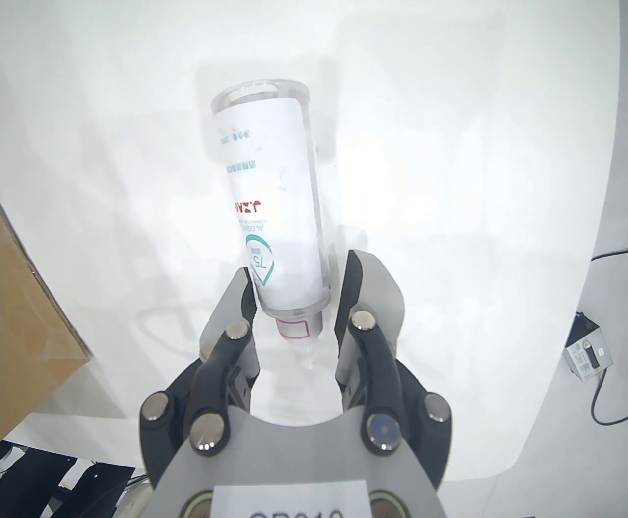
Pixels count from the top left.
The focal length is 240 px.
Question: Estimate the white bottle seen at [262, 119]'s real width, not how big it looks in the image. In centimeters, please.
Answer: I'd put it at 4 cm.

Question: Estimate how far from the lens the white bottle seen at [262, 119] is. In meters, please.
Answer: The camera is 0.09 m from the white bottle seen at [262, 119].

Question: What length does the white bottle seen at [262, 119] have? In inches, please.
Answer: Looks like 5 in.

